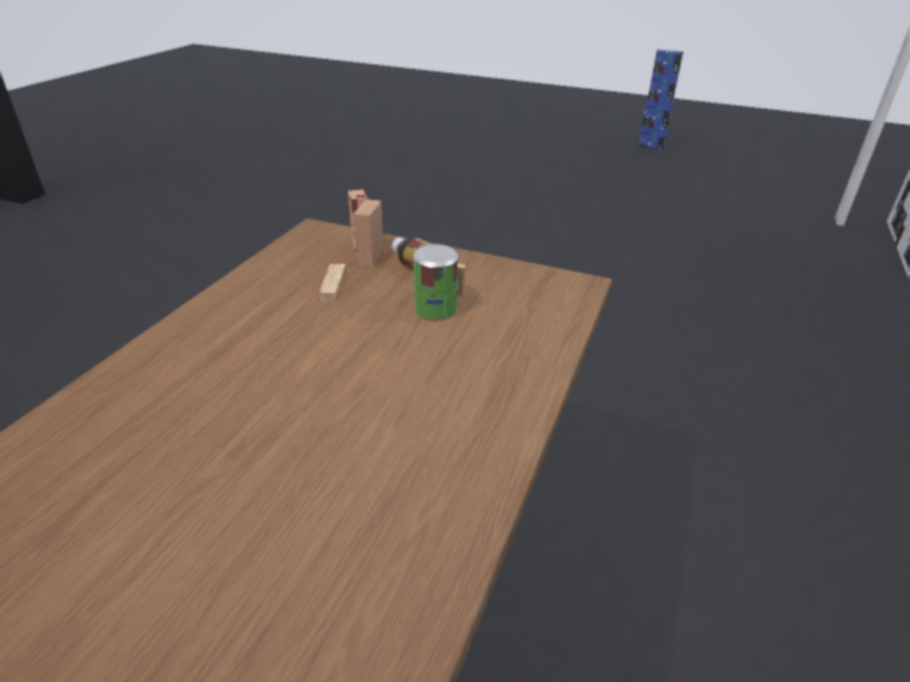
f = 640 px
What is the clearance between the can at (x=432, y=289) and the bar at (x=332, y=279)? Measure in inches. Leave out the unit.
5.6
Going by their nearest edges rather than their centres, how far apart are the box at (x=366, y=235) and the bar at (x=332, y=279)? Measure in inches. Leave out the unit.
1.2
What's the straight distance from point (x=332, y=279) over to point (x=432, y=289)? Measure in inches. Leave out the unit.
8.6
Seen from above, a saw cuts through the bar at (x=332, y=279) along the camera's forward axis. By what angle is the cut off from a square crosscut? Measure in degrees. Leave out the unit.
89
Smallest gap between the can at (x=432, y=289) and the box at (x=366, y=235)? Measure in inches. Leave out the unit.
6.0
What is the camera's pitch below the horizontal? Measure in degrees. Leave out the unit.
35
